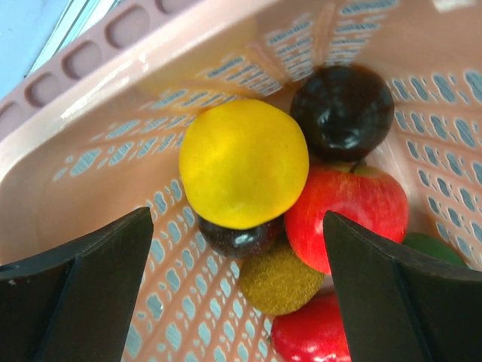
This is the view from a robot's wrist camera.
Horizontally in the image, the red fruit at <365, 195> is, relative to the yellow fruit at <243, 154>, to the right.
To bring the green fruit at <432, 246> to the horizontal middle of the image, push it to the left.
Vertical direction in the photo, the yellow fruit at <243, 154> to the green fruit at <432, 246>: down.
